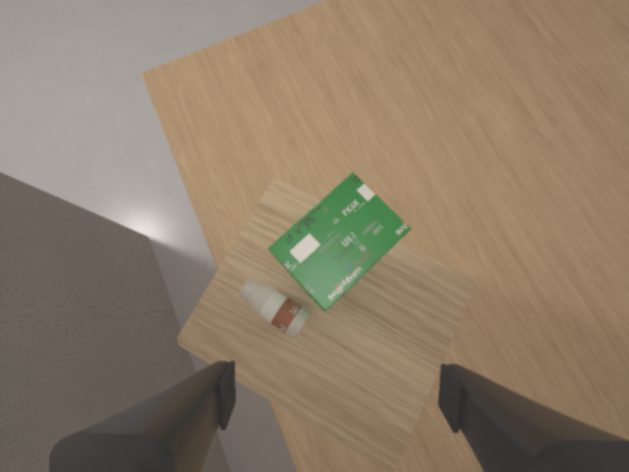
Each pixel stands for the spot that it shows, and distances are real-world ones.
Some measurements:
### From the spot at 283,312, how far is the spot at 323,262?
8 inches

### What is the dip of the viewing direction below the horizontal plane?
77 deg

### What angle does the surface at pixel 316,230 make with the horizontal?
0 deg

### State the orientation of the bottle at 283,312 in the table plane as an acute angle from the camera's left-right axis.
33 deg

